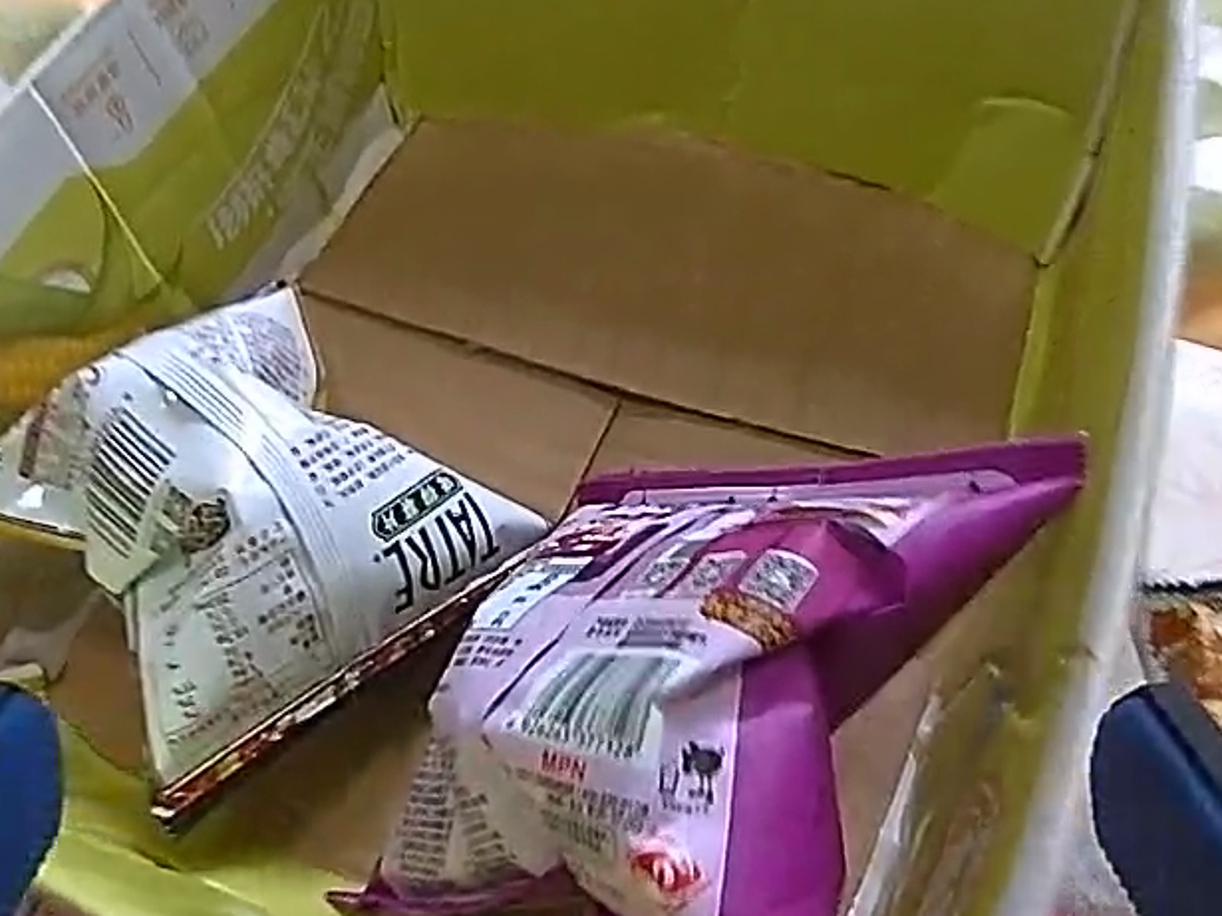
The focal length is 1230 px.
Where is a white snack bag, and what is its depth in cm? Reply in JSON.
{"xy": [273, 539], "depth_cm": 23.6}
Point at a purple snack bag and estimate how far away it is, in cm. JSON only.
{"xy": [638, 710], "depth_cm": 17.0}
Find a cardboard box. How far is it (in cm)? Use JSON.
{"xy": [638, 118], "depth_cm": 38.7}
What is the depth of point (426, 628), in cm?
26.0
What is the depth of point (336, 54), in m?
0.380
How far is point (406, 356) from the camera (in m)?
0.351
